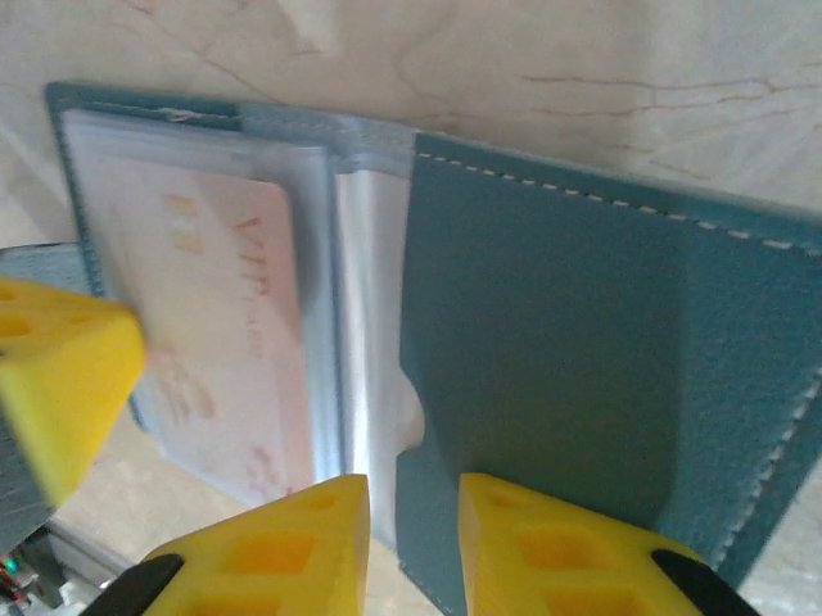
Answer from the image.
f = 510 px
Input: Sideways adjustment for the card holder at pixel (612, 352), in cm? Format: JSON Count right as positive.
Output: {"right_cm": 3}
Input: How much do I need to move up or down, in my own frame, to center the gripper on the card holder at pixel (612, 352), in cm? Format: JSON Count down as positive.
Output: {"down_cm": -4}
